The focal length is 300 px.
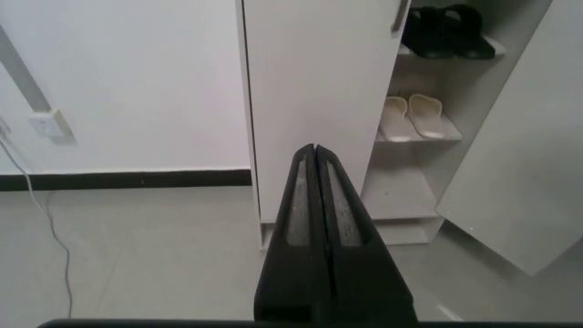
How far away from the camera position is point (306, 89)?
0.541 m

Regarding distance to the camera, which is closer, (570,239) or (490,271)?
(570,239)

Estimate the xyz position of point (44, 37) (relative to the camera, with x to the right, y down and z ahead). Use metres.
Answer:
(-0.599, -0.320, 0.736)

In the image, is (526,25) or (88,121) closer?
(526,25)

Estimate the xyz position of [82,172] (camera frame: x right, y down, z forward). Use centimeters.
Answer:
(-70.7, 1.6, 102.8)

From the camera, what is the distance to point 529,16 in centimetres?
53.7

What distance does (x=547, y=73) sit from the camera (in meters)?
0.526

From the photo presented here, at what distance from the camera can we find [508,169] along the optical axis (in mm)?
642

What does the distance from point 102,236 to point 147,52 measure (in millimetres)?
588

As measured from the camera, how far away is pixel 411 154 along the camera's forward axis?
1021 millimetres

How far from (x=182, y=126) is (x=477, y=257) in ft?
3.319

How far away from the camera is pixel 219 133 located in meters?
0.955

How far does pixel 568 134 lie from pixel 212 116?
83.3 cm

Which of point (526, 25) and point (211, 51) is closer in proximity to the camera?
point (526, 25)

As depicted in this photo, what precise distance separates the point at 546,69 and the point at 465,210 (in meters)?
0.374

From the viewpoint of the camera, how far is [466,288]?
2.845 ft

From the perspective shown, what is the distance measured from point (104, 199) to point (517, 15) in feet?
4.089

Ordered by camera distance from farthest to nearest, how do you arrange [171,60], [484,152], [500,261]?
[500,261], [171,60], [484,152]

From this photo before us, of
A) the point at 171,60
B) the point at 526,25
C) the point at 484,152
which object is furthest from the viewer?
the point at 171,60

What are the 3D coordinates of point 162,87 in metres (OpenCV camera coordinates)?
(-0.353, -0.224, 0.840)

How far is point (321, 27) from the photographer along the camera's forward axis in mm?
470

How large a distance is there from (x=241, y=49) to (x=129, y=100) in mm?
543

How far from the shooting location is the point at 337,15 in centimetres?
46.1
